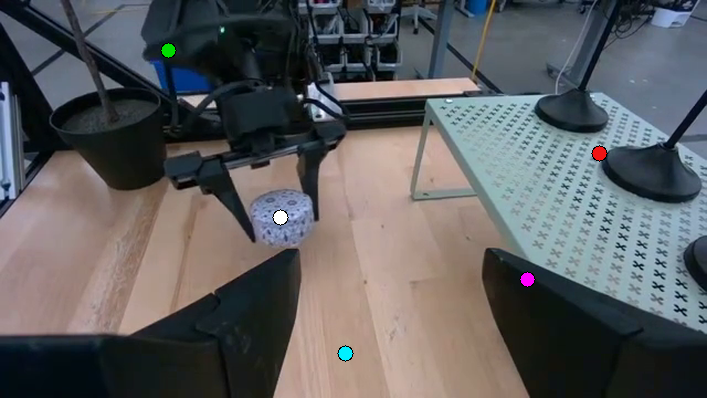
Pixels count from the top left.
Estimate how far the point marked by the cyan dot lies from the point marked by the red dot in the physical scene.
Somewhere around 288 mm.
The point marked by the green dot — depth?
Estimated at 289 mm.
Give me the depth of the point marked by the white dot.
It's about 332 mm away.
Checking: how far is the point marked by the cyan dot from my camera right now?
About 316 mm from the camera.
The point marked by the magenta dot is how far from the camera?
Its depth is about 83 mm.
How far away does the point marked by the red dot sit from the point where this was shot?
I'd estimate 318 mm.
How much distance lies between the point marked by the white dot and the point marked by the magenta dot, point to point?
approx 272 mm
